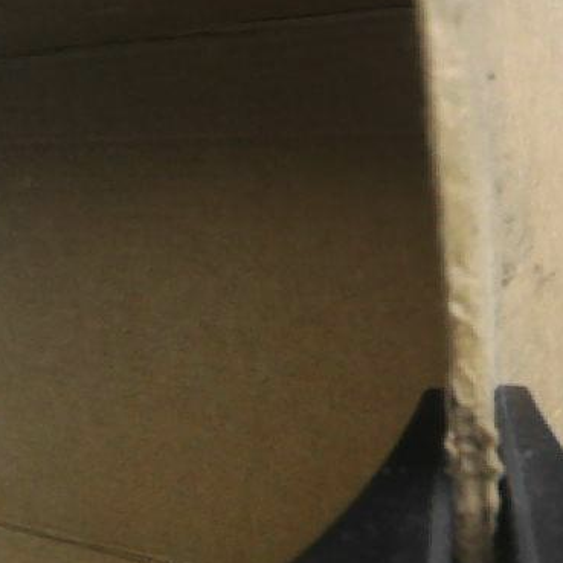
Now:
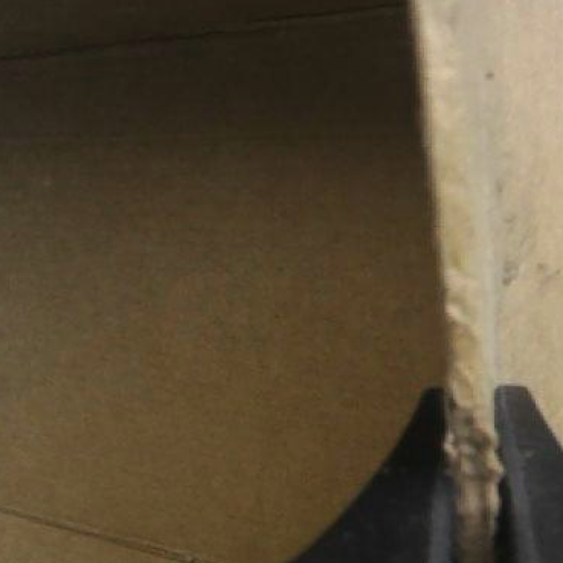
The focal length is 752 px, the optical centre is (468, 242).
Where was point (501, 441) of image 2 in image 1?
on the gripper
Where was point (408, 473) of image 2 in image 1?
on the gripper
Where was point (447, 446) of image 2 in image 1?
on the gripper
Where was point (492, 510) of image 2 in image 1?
on the gripper
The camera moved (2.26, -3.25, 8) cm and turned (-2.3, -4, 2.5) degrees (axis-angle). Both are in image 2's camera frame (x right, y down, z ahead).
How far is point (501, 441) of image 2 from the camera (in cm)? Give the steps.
Same point in image 1: it moves with the camera, so can't triangulate
Estimated depth ≈ 9.8 cm
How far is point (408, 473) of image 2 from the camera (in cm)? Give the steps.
Same point in image 1: it moves with the camera, so can't triangulate
Estimated depth ≈ 9.0 cm
